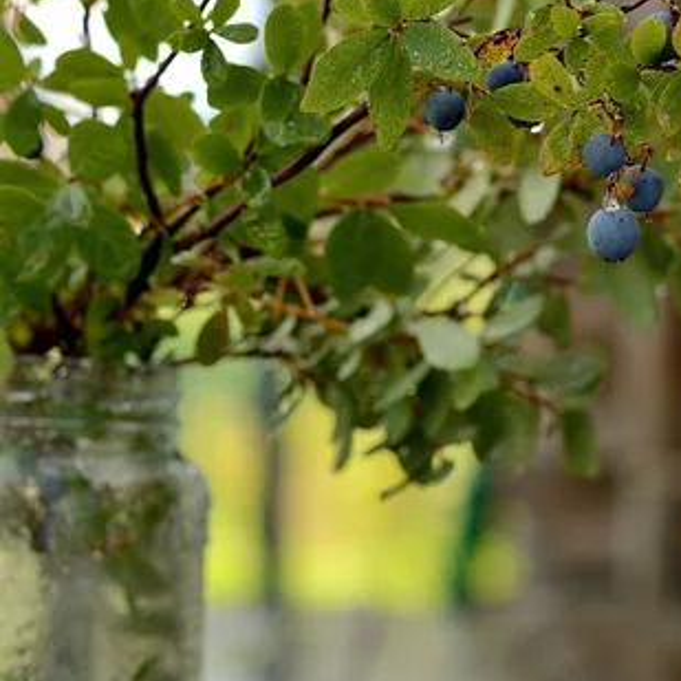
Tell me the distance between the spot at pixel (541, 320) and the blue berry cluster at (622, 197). Approx. 4.8 inches
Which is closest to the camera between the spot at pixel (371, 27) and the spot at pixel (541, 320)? The spot at pixel (371, 27)
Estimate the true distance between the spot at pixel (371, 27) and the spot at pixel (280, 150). Approx. 2.1 inches
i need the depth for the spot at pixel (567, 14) Approx. 20.9 inches
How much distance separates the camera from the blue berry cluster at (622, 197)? Approx. 21.4 inches
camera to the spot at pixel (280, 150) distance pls Approx. 23.0 inches
